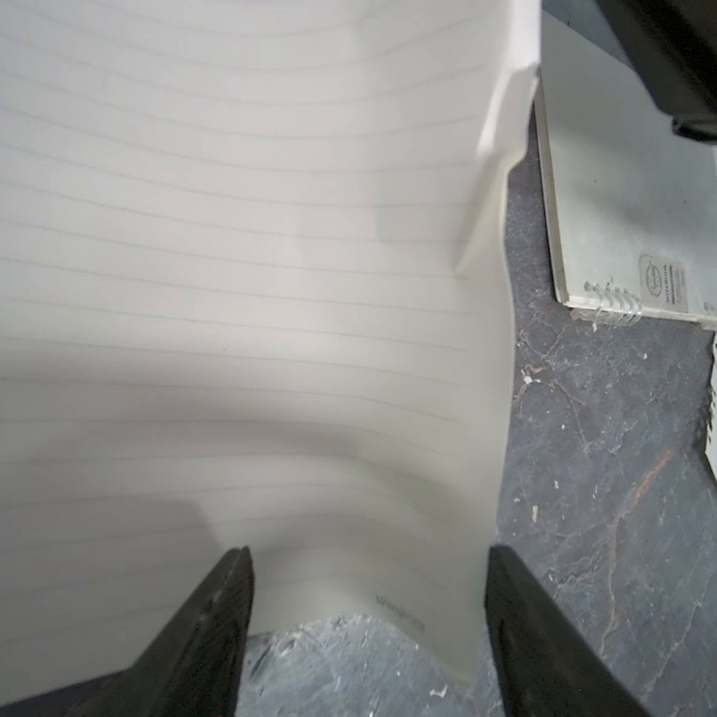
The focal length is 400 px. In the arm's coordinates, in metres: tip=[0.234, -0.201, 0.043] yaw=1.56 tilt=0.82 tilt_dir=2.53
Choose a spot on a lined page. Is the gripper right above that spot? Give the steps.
Lined page: at (146, 294)
Where the gripper would land: (309, 543)
Offset right in the image ≈ -0.049 m
Offset up in the image ≈ 0.064 m
Image right, in the arm's axes = (cos(yaw), sin(yaw)) = (cos(1.56), sin(1.56)) = (0.011, 1.000)
Image up, in the arm's axes = (-sin(yaw), cos(yaw)) = (-1.000, 0.011)
Move = offset right × image right + offset up × image up = -0.049 × (0.011, 1.000) + 0.064 × (-1.000, 0.011) = (-0.065, -0.048) m
Target = tip + move = (0.234, -0.201) + (-0.065, -0.048) = (0.169, -0.249) m
Length of the move = √((-0.065)² + (-0.048)²) = 0.081 m
Lined up (within 0.02 m)? 0.081 ≥ 0.02, so no
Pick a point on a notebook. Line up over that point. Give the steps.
Notebook: at (636, 232)
Where the gripper would land: (309, 543)
Offset right in the image ≈ 0.202 m
Offset up in the image ≈ 0.137 m
Image right, in the arm's axes = (cos(yaw), sin(yaw)) = (cos(1.56), sin(1.56)) = (0.011, 1.000)
Image up, in the arm's axes = (-sin(yaw), cos(yaw)) = (-1.000, 0.011)
Move = offset right × image right + offset up × image up = 0.202 × (0.011, 1.000) + 0.137 × (-1.000, 0.011) = (-0.135, 0.204) m
Target = tip + move = (0.234, -0.201) + (-0.135, 0.204) = (0.099, 0.003) m
Length of the move = √((-0.135)² + 0.204²) = 0.245 m
Lined up to begin with (within 0.02 m)? 0.245 ≥ 0.02, so no
